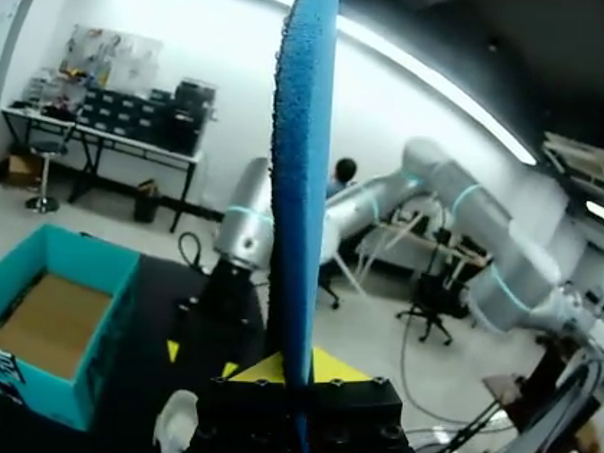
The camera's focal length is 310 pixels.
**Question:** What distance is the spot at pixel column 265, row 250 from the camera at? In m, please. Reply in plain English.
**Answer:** 0.48 metres from the camera.

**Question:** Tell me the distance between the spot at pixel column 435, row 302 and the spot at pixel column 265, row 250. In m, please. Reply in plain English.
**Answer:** Close to 3.16 metres.

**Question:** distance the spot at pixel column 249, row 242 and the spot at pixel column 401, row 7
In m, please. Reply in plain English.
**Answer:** They're about 3.14 metres apart.

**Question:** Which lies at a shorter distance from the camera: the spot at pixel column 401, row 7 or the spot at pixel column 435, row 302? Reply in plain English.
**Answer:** Pretty sure it's the spot at pixel column 401, row 7.

